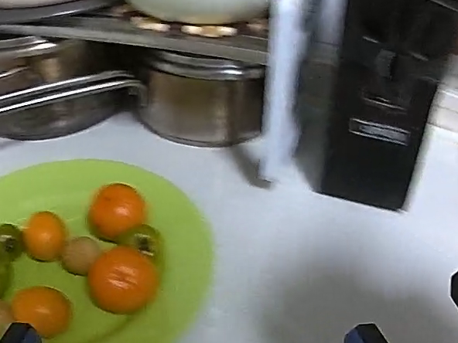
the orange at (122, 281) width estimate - 1.7 in
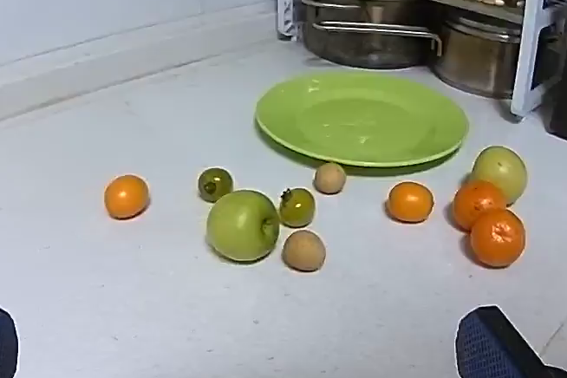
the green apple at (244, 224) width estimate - 2.0 in
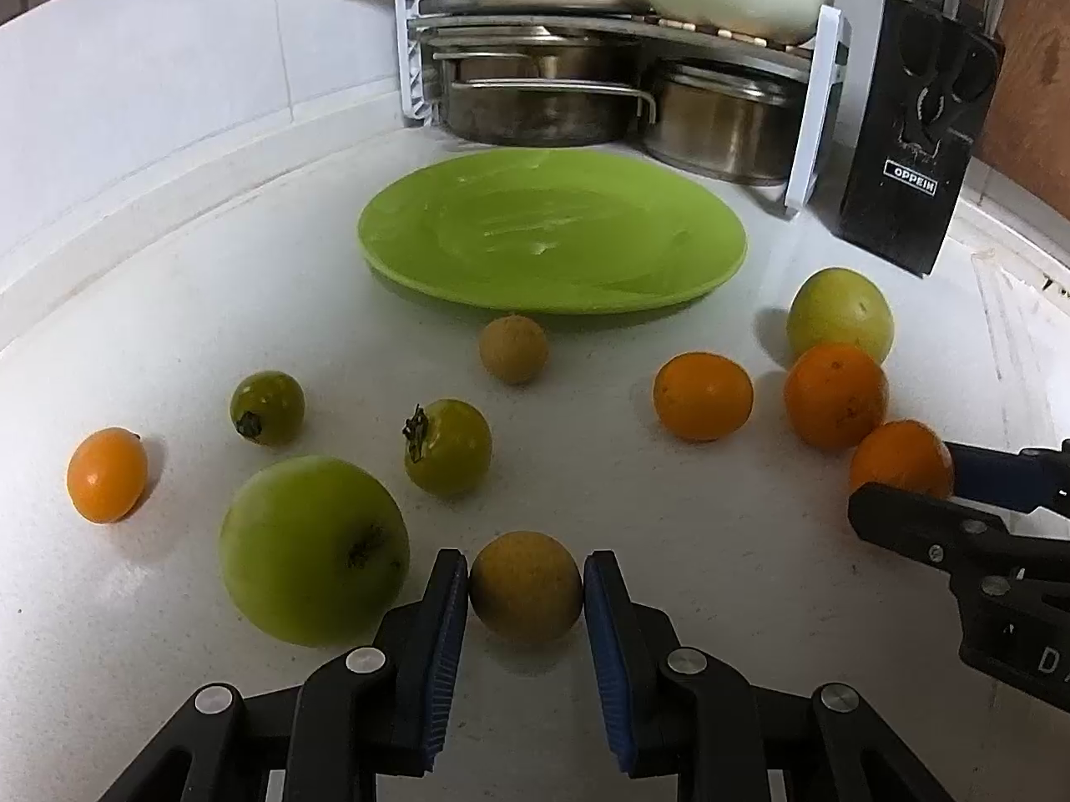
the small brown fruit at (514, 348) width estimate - 1.0 in
